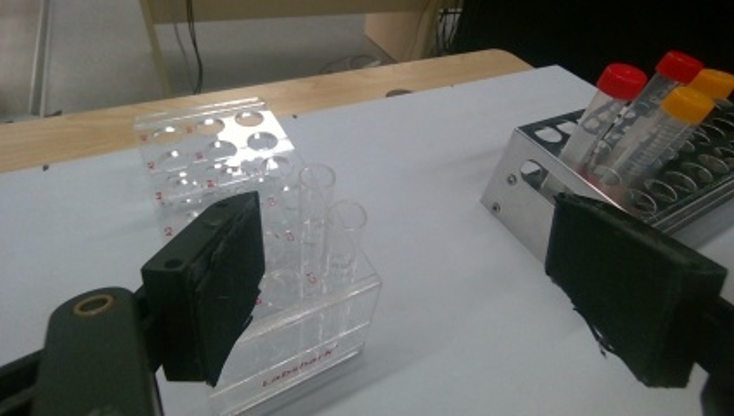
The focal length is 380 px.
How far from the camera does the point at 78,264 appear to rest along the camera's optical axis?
228mm

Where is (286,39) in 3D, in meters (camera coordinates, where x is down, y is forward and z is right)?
(-0.952, 2.109, -0.452)

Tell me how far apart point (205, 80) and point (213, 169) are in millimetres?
1728

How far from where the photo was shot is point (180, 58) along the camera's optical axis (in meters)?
1.764

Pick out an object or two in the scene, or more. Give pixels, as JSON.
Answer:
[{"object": "clear rack", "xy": [307, 335]}]

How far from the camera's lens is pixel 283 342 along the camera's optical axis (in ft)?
0.527

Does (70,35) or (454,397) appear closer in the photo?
(454,397)

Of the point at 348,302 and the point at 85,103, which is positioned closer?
the point at 348,302

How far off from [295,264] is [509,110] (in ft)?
1.153

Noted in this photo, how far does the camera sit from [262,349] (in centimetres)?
15.8

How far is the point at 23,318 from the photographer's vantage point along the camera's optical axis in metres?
0.202

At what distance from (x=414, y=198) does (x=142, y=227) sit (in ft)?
0.652

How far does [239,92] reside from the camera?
1.374 ft

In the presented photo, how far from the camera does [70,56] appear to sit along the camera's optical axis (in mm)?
1694

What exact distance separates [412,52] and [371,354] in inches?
72.50

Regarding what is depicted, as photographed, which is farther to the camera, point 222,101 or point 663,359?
point 222,101

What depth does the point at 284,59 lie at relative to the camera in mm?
1930

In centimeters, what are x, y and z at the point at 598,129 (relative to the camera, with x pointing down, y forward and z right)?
(-4.7, 22.2, 13.8)
